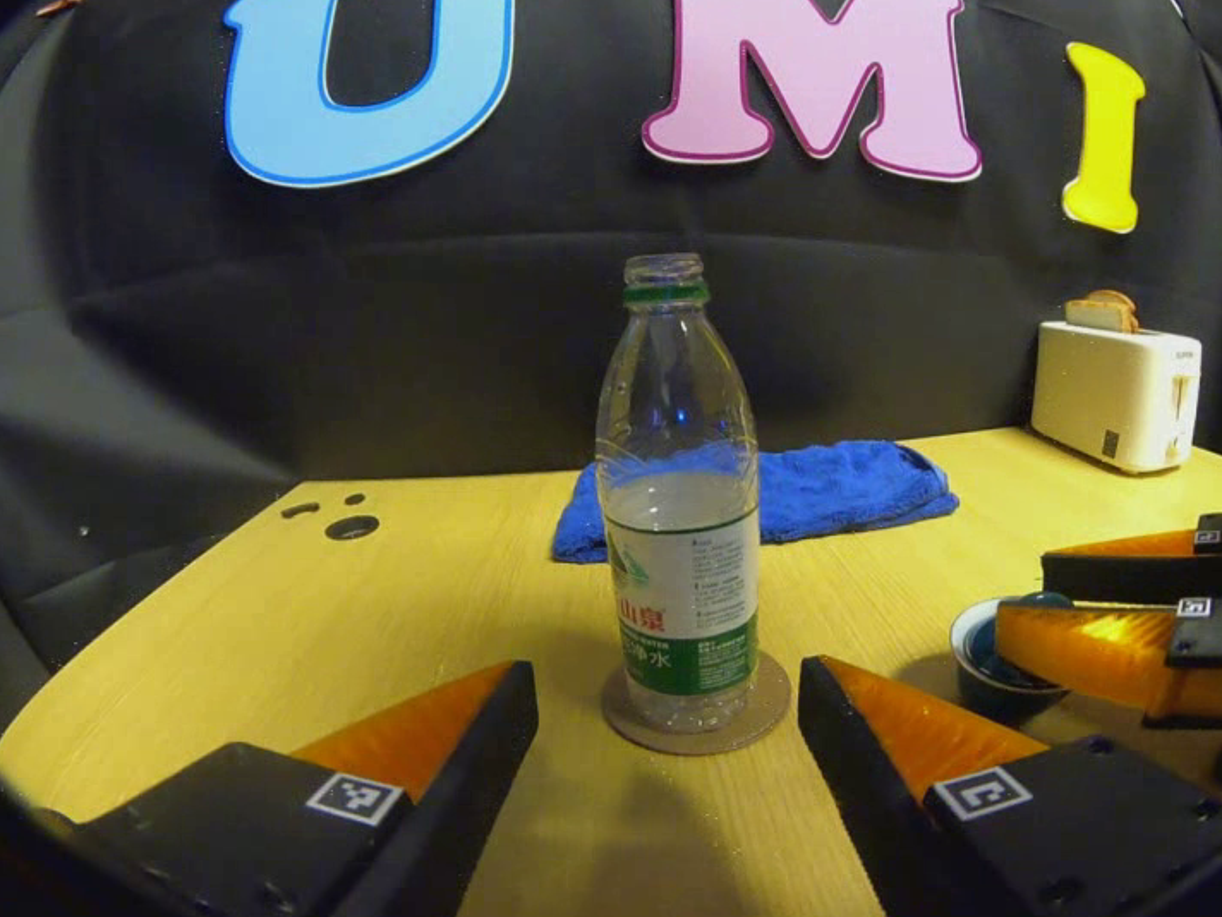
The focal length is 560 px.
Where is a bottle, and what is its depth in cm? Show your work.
Position in the image: (675, 426)
Endpoints: (600, 495), (758, 491)
Size in pixels = sqrt((758 - 600)^2 + (495 - 491)^2) = 158 px
Real size ≈ 5.1 cm
Distance from the camera = focal length * real size / size in pixels = 560 * 5.1 / 158 = 18.1 cm
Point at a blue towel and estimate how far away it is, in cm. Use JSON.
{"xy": [859, 486], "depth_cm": 44.0}
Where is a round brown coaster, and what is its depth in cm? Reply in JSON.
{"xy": [759, 718], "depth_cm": 21.1}
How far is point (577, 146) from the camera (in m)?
0.397
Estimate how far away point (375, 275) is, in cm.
42.1
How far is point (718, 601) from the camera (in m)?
0.183
